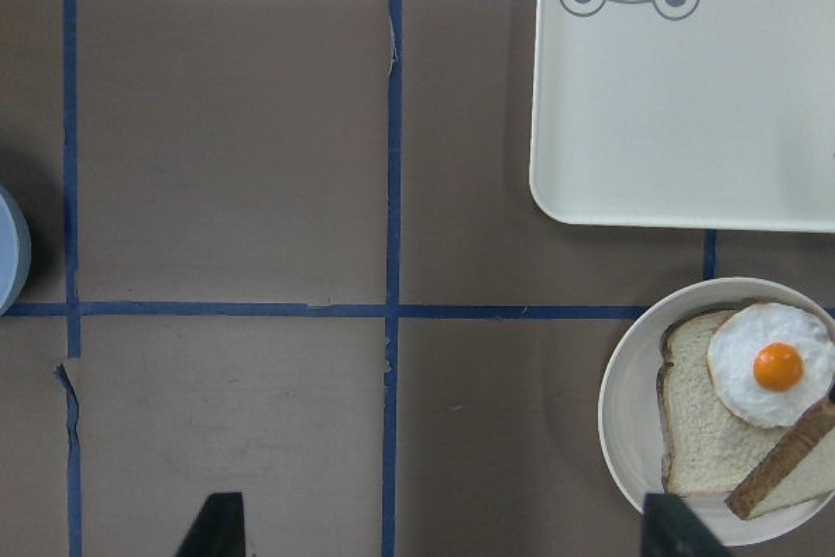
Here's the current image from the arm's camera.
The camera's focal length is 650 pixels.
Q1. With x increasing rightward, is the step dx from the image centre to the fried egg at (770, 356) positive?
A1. yes

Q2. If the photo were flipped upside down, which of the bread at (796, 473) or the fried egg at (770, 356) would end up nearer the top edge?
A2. the bread

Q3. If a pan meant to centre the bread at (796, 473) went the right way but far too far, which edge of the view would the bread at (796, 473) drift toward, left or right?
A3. left

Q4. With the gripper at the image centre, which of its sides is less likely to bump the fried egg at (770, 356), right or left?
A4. left

